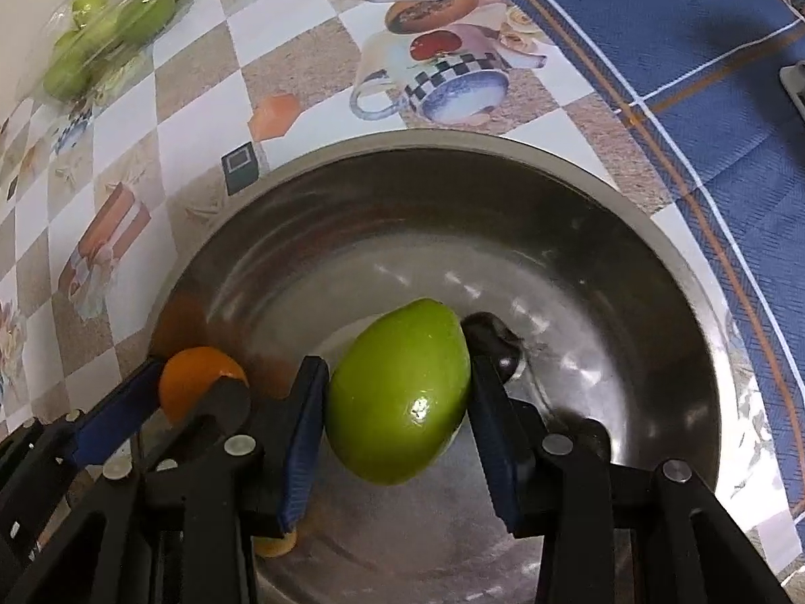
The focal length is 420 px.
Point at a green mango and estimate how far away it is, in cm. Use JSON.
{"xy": [400, 387], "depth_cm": 9.8}
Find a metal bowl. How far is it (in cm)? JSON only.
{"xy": [411, 575], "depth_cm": 13.6}
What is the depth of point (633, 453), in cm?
12.1
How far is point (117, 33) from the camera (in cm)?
23.1
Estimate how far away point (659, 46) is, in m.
0.160
